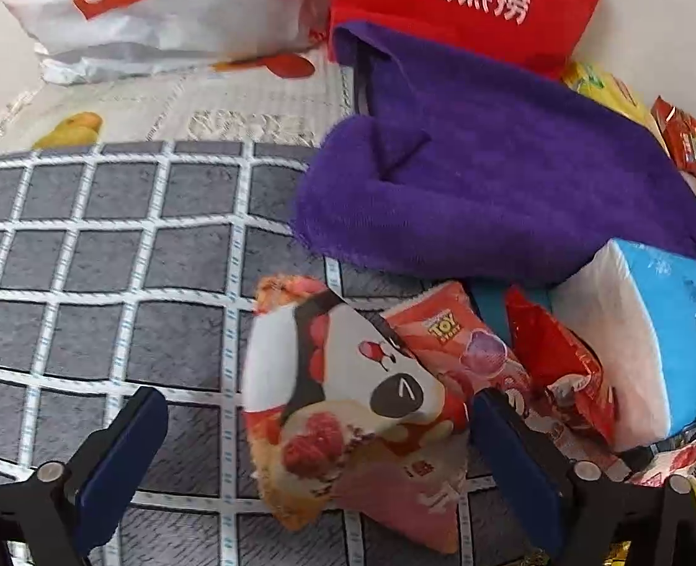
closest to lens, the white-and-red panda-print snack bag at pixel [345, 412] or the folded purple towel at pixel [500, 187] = white-and-red panda-print snack bag
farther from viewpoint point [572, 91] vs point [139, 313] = point [572, 91]
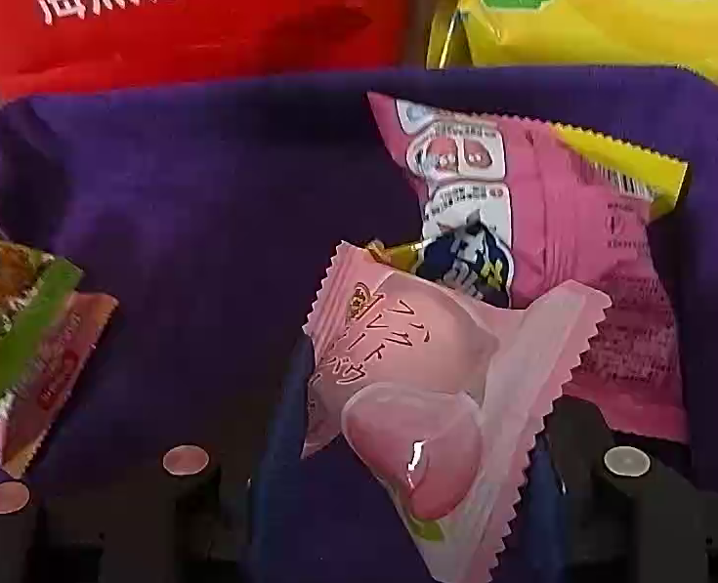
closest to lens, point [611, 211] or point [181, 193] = point [611, 211]
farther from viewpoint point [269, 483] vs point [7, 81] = point [7, 81]
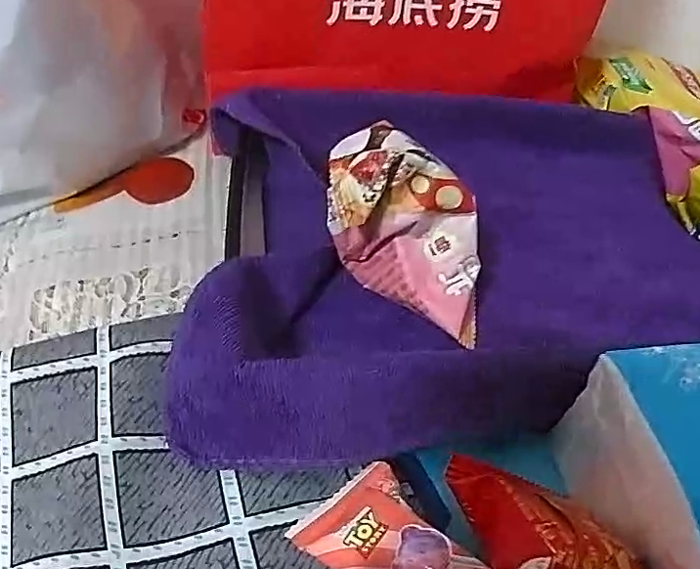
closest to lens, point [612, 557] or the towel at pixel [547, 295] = point [612, 557]
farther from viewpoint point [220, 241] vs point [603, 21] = point [603, 21]
